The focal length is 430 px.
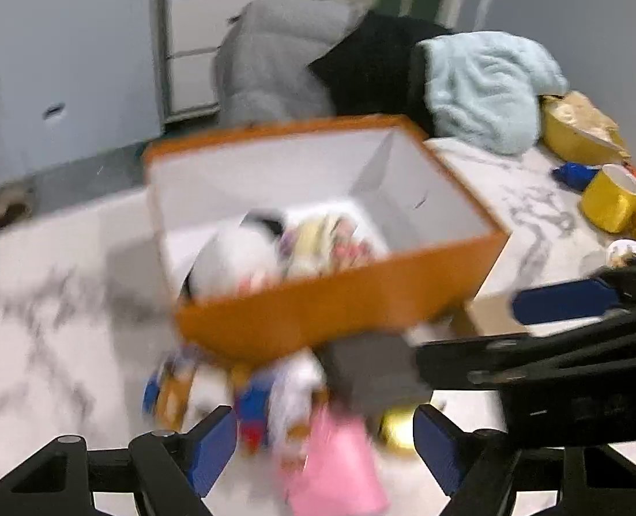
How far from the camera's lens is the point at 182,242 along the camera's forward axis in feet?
1.406

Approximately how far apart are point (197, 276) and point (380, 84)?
59.5cm

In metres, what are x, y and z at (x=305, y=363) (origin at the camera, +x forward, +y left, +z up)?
(0.324, 0.010, -0.081)

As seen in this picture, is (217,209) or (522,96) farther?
(522,96)

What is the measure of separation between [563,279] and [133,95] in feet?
5.240

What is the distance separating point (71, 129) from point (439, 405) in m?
1.705

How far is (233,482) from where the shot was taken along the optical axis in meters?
0.275

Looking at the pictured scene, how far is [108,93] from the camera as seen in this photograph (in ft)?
4.713

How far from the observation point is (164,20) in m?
1.332

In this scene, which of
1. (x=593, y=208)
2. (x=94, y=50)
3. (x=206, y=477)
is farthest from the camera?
(x=94, y=50)

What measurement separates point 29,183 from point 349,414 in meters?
1.731

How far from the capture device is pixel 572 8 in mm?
812

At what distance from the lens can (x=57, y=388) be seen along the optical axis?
302 mm

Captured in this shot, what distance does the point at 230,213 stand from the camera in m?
0.462

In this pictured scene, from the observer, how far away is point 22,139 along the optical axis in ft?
4.470

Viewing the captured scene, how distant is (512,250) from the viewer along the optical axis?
1.600 ft

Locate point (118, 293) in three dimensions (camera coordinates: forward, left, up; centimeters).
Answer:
(37.6, 19.0, -2.9)

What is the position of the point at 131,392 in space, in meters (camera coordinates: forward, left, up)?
(0.312, 0.152, -0.105)

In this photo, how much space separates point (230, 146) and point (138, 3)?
1.276m

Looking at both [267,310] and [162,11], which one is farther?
[162,11]

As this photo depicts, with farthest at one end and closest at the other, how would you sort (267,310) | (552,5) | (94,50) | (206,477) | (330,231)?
(94,50)
(552,5)
(330,231)
(267,310)
(206,477)

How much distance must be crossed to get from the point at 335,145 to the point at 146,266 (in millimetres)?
227

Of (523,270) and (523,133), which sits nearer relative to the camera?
(523,270)
